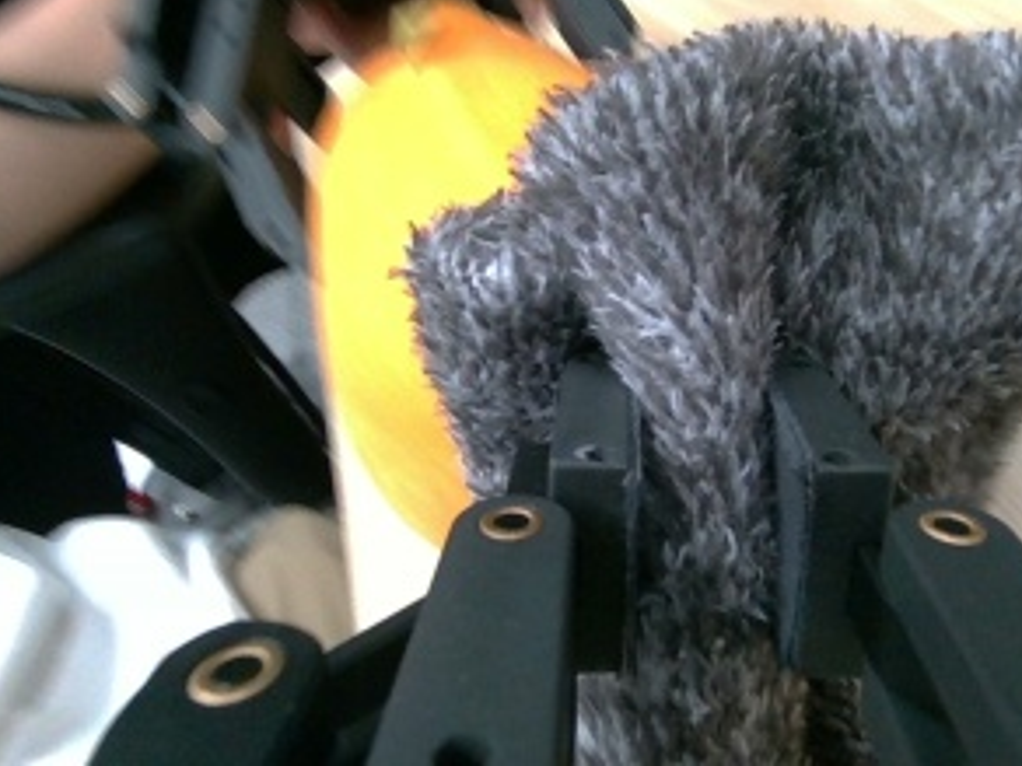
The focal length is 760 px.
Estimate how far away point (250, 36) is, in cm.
17.8
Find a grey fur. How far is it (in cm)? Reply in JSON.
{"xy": [869, 204], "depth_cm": 8.3}
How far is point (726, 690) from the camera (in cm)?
7.9
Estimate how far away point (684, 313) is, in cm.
7.7
